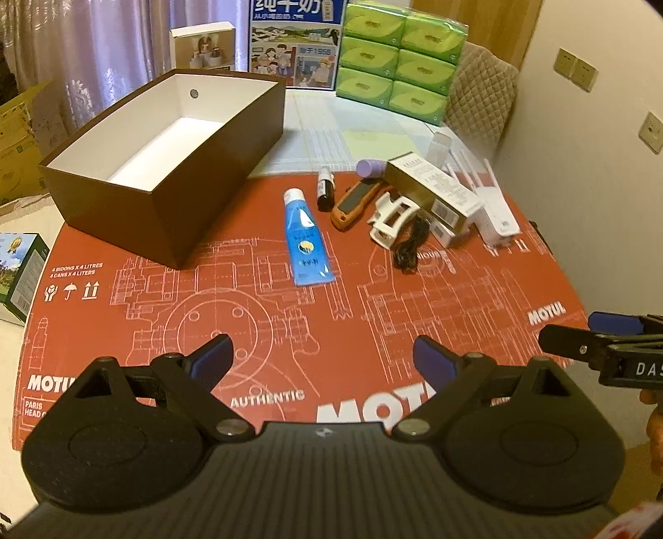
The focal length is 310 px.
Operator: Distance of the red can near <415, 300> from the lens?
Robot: I don't see any red can in this image.
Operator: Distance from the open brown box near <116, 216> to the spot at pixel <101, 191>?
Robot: Just about 3.6 cm.
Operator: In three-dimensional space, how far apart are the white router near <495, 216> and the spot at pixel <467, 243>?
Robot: I get 6.2 cm.
